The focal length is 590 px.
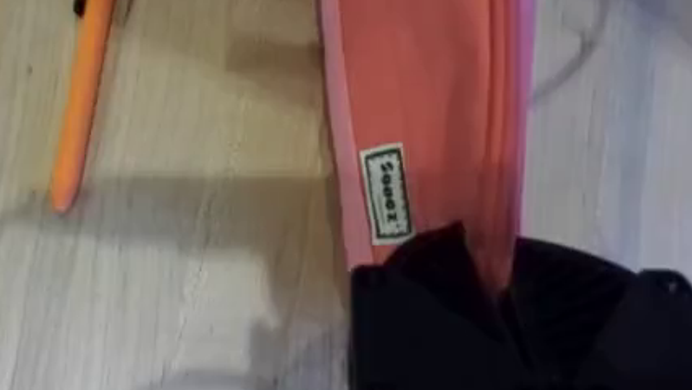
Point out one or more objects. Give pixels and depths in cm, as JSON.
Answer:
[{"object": "pen", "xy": [85, 73], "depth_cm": 24.6}]

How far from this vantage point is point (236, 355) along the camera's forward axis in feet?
0.815

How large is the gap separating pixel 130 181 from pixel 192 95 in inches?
1.80

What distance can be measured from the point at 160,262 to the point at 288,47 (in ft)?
0.360

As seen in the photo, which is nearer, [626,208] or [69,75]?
[69,75]

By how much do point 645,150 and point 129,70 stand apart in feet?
0.803

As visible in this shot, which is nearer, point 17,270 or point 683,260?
point 17,270

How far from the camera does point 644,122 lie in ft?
0.961

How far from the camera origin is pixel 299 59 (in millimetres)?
268

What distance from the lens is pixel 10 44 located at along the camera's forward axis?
0.249 metres

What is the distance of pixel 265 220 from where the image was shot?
257 mm

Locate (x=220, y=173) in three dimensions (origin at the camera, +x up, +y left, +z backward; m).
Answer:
(0.009, 0.055, -0.256)

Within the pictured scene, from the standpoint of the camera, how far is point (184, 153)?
25.5cm

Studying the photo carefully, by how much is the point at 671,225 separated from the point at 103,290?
0.264 meters

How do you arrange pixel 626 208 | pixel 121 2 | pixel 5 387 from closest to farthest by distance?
1. pixel 5 387
2. pixel 121 2
3. pixel 626 208

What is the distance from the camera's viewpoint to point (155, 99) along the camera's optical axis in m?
0.256

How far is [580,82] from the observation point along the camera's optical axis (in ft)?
0.951

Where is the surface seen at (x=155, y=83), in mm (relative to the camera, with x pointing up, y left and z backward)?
(48, 83, -256)
